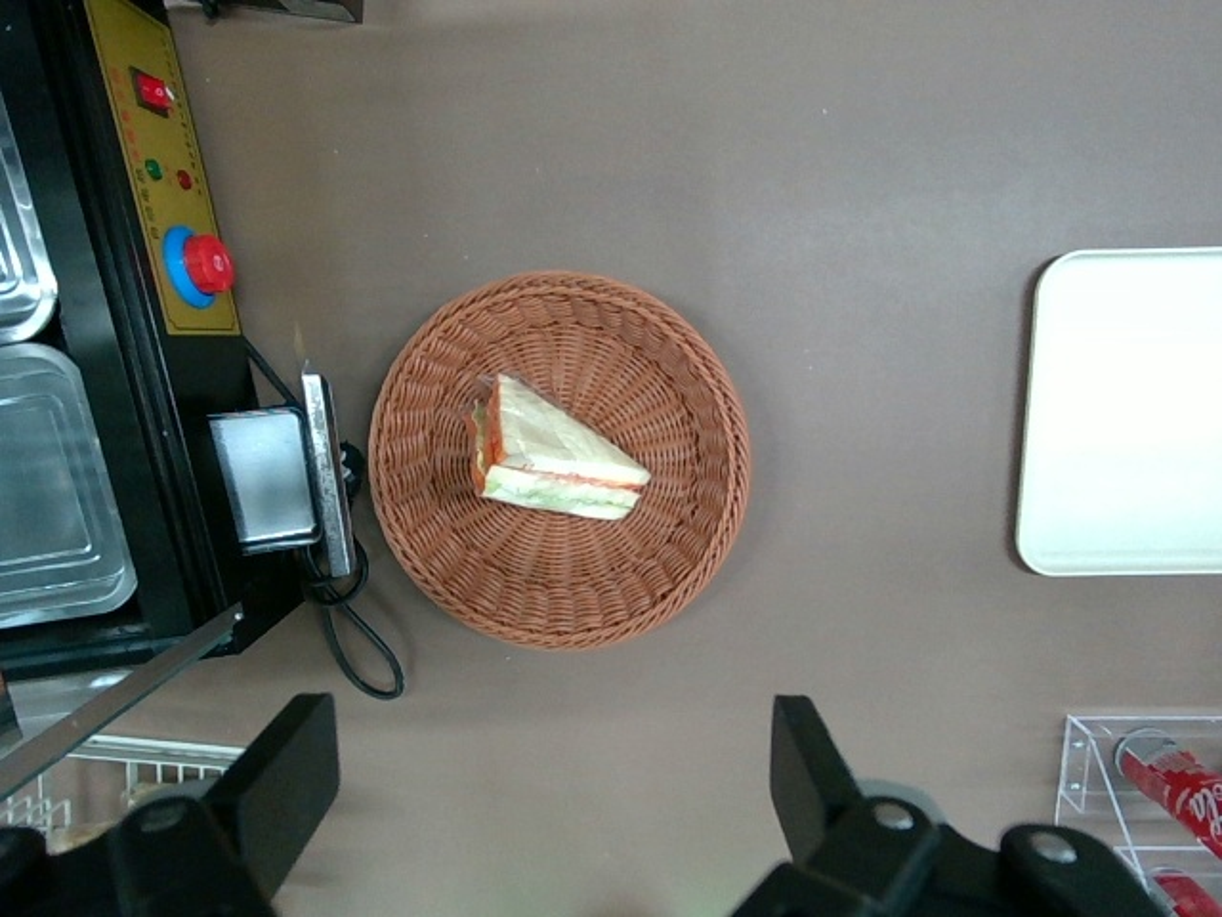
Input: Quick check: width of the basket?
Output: ~11.4 inches
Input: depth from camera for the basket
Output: ~23.1 inches
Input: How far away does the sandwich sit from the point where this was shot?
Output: ~20.1 inches
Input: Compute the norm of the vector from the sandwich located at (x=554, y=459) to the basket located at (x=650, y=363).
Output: ~5.1 inches
